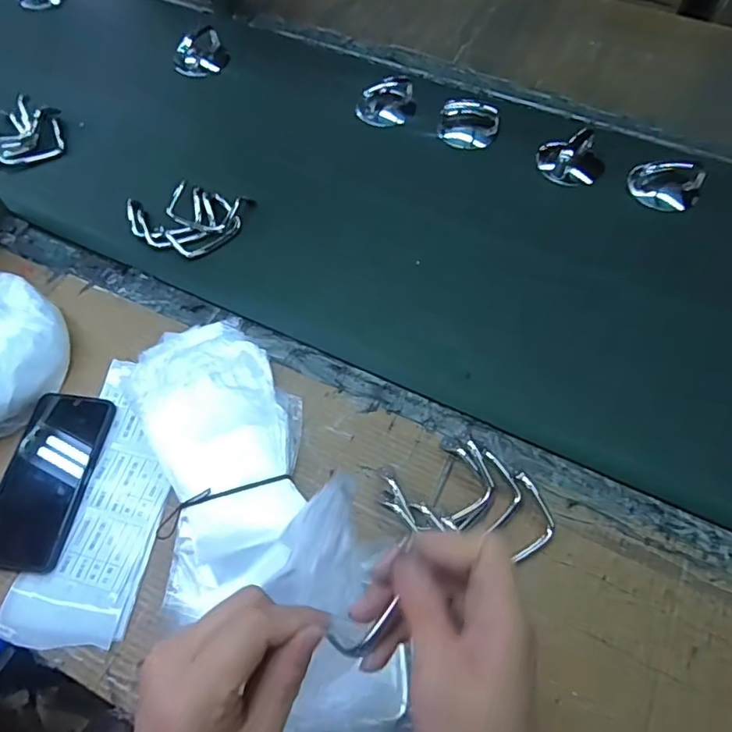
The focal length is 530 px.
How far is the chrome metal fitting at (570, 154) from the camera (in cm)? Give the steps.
Edges: (535, 164), (603, 164)
Real size: about 9.1 cm
Apparent size = 603 - 535 = 68 px
Depth = focal length * real size / apparent size = 530 * 9.1 / 68 = 70.9 cm
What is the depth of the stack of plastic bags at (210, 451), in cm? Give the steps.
Edges: (196, 326), (241, 588)
Real size: about 25.7 cm
Apparent size = sqrt((241 - 196)^2 + (588 - 326)^2) = 266 px
Depth = focal length * real size / apparent size = 530 * 25.7 / 266 = 51.2 cm
